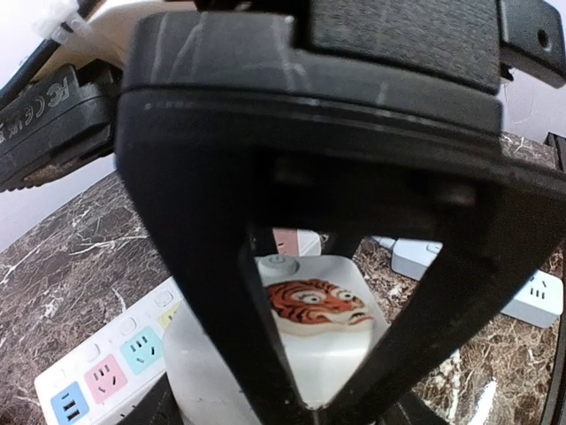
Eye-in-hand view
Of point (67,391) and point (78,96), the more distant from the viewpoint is point (67,391).
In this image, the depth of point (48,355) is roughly 0.235 meters.
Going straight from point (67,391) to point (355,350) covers 0.247 meters.
